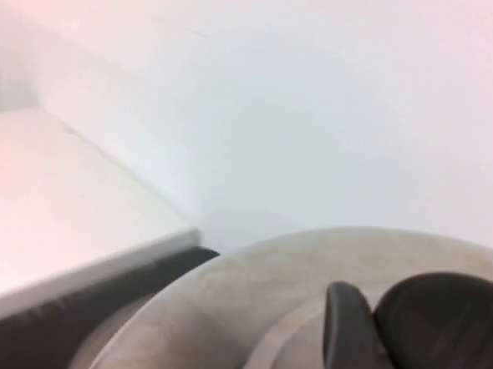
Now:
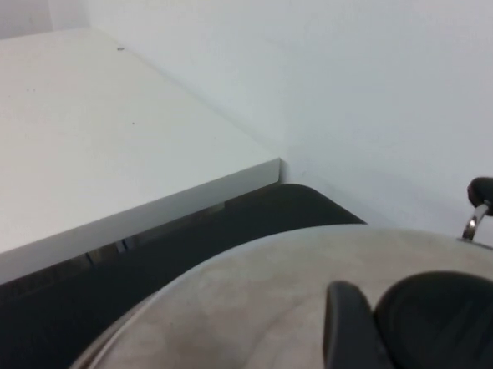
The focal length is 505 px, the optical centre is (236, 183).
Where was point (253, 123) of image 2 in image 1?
[176, 200]
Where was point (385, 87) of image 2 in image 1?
[261, 187]
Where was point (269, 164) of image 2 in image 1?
[187, 232]
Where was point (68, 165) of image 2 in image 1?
[31, 232]
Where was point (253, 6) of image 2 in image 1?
[177, 120]
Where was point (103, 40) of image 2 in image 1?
[52, 120]
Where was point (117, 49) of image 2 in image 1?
[65, 129]
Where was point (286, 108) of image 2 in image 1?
[199, 192]
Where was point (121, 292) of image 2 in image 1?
[81, 326]
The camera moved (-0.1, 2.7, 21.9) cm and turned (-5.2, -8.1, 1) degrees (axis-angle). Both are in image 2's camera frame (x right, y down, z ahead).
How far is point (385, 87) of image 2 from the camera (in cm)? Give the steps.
Same point in image 1: (261, 187)
Lens distortion: small
Corrected for the turn = (261, 187) rotated by (5.2, 8.1, -1) degrees = (333, 140)
Disparity in y = 140 − 87 = 53 px
Pixels from centre = 140 − 183 = -43 px
Depth = (focal length × move down − pixels from centre × move ahead) ÷ disparity = (505 × 2.7 − (-43) × 21.9) ÷ 53 = (1363.5 − (-941.7)) ÷ 53 = 2305.2 ÷ 53 = 43.5 cm
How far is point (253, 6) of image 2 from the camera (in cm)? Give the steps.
Same point in image 1: (177, 120)
Lens distortion: small
Corrected for the turn = (177, 120) rotated by (5.2, 8.1, -1) degrees = (247, 74)
Disparity in y = 74 − 6 = 68 px
Pixels from centre = 74 − 183 = -109 px
Depth = (focal length × move down − pixels from centre × move ahead) ÷ disparity = (505 × 2.7 − (-109) × 21.9) ÷ 68 = (1363.5 − (-2387.1)) ÷ 68 = 3750.6 ÷ 68 = 55.2 cm
